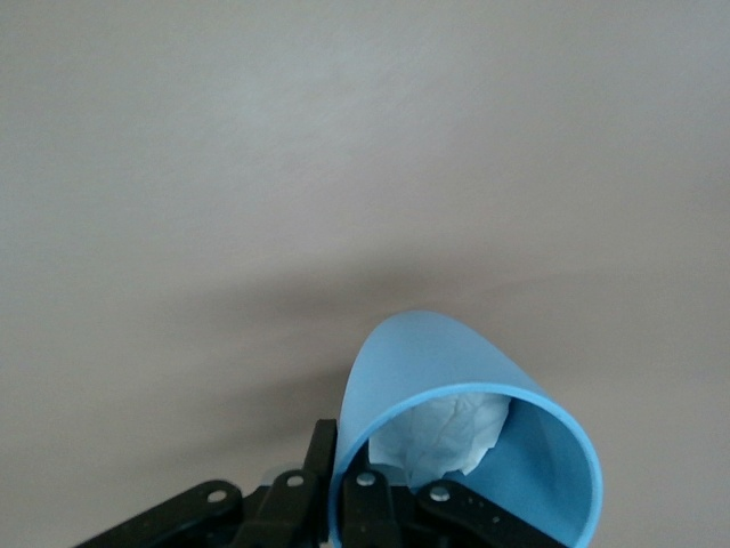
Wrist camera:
depth offset pixel column 380, row 336 relative to the cup at column 429, row 356 ... 6.9 centimetres
